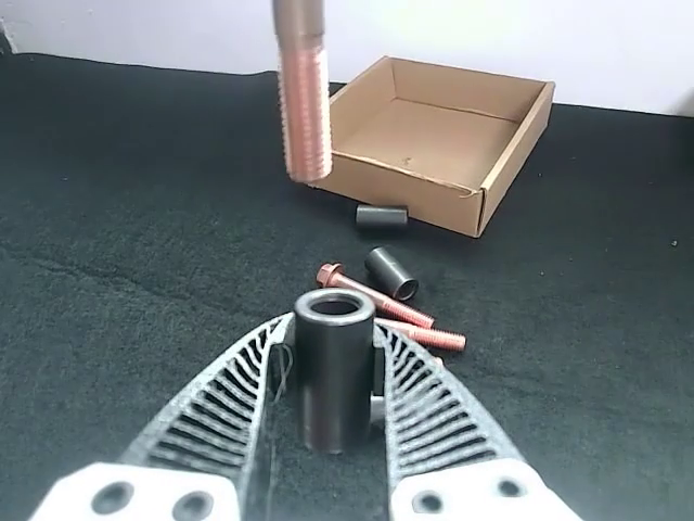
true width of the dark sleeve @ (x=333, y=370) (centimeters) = 1.9
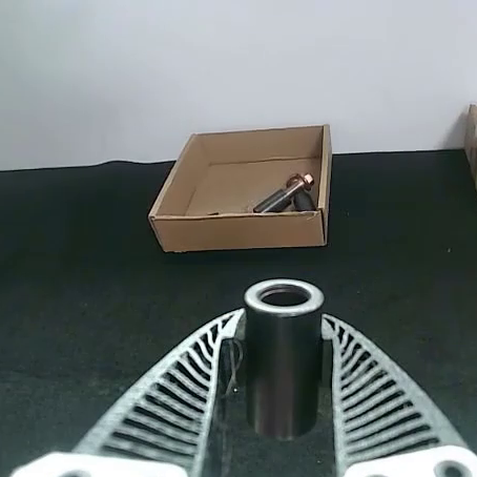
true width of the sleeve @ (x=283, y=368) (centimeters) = 2.0
